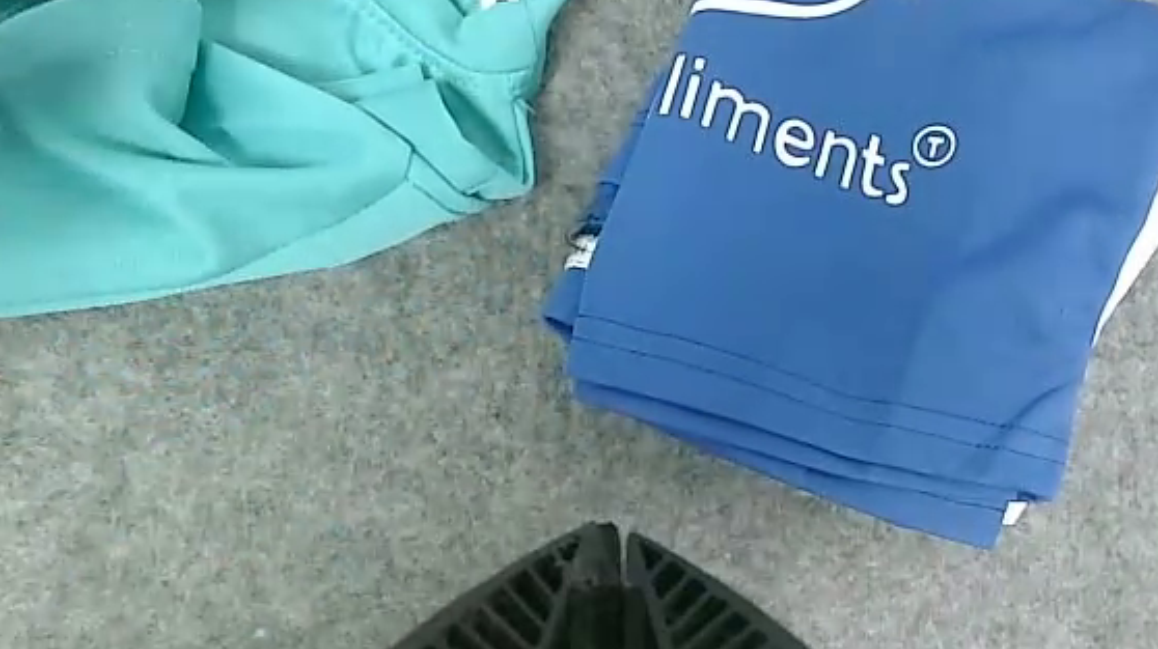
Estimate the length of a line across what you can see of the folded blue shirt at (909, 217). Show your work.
True span ≈ 14.4 cm
Opposite edges: (650, 99), (1113, 310)
Span in pixels = √((1113 − 650)² + (310 − 99)²) = 509 px
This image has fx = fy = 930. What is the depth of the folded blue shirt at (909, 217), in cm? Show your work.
Distance from the camera = focal length × true span ÷ span in pixels = 930 × 14.4 ÷ 509 = 26.3 cm
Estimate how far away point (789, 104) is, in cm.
26.2
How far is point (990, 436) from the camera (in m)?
0.262
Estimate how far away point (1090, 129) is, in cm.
26.9
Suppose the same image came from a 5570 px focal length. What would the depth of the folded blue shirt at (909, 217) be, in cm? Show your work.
Distance from the camera = focal length × true span ÷ span in pixels = 5570 × 14.4 ÷ 509 = 157.6 cm
